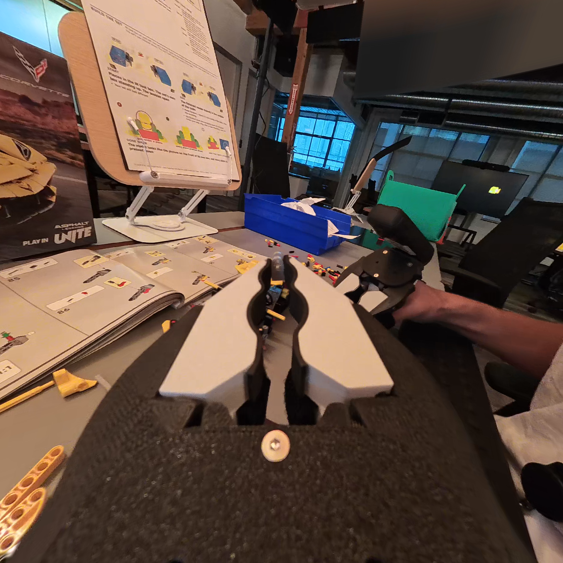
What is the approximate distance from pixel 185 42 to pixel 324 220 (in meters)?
0.475

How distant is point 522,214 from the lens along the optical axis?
113.3 centimetres

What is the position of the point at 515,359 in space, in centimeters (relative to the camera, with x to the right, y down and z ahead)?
(34.9, 11.6, 35.2)

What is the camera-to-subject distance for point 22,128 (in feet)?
0.987

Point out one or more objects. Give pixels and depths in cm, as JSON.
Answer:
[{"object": "blue bin", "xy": [292, 222], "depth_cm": 65.2}, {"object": "open instruction booklet", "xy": [91, 292], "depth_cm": 28.6}, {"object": "stand", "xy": [78, 87], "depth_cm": 34.5}]

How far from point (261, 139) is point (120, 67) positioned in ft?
3.983

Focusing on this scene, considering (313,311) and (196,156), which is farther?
(196,156)

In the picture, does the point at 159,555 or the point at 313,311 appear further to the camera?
the point at 313,311

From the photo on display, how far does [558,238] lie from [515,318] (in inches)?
35.31

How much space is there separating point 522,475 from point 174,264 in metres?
0.482

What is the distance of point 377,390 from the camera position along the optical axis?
0.065 metres

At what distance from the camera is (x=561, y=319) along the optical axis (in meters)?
2.824

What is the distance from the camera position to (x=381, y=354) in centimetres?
7.5

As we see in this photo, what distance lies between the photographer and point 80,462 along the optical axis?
0.050 metres

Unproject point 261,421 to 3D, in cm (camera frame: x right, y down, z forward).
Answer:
(-1.7, 12.0, 20.2)

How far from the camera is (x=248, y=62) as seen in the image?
4475 millimetres

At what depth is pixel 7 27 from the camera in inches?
105.44
